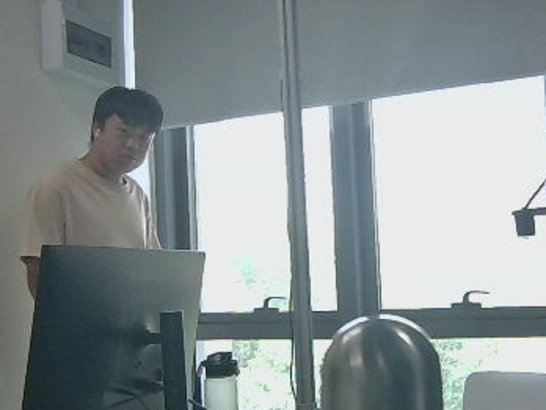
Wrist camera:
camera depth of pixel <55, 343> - 1.11 m.
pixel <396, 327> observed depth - 0.14 m.
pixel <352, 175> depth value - 2.99 m.
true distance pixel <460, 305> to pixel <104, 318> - 1.85 m.
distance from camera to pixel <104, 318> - 1.22 m.
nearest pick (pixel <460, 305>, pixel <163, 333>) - Pixel <163, 333>.
